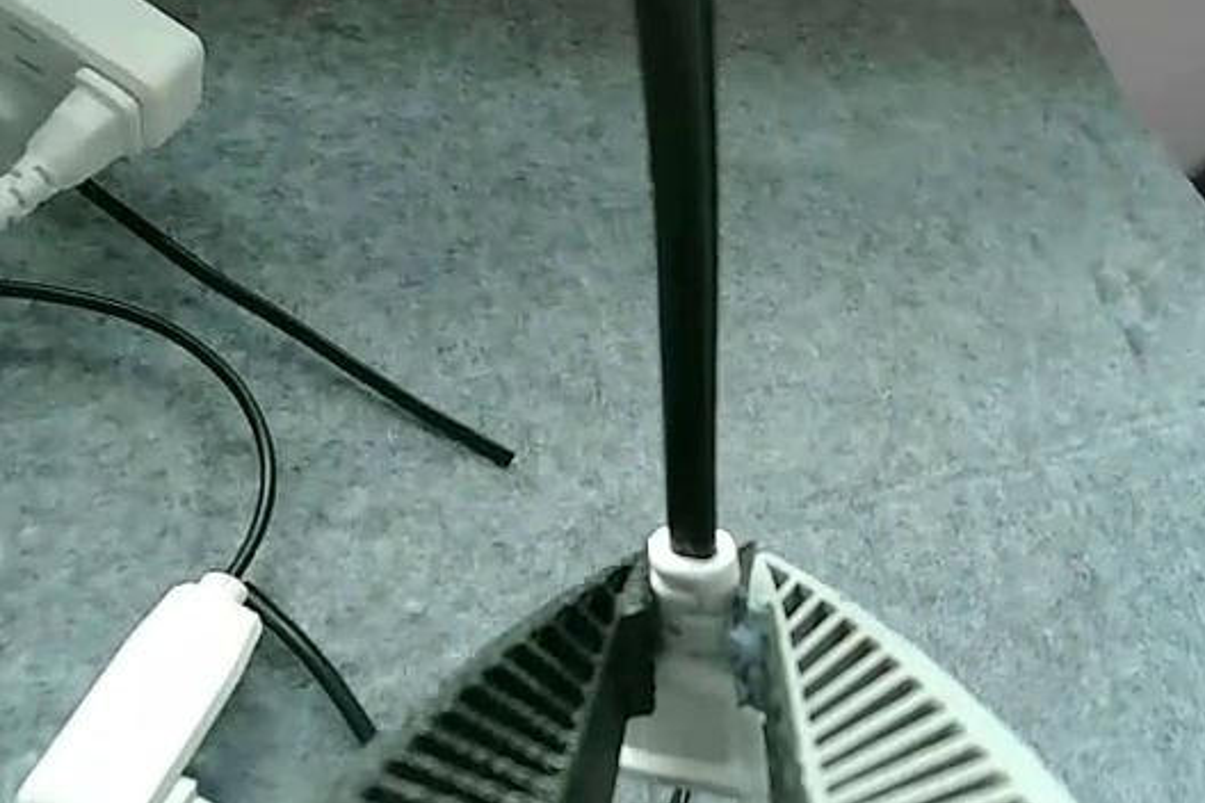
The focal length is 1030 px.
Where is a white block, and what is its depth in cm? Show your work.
Position in the image: (135, 733)
Edges: (91, 686), (189, 756)
Apparent size = sqrt((189 - 91)^2 + (756 - 686)^2) = 120 px
True size ≈ 2.1 cm
Distance from the camera = focal length * true size / apparent size = 1030 * 2.1 / 120 = 18.0 cm
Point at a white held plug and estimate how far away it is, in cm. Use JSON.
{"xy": [688, 719], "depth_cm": 13.3}
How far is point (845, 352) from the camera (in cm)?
37.1
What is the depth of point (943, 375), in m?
0.390
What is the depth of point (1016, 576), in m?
0.350
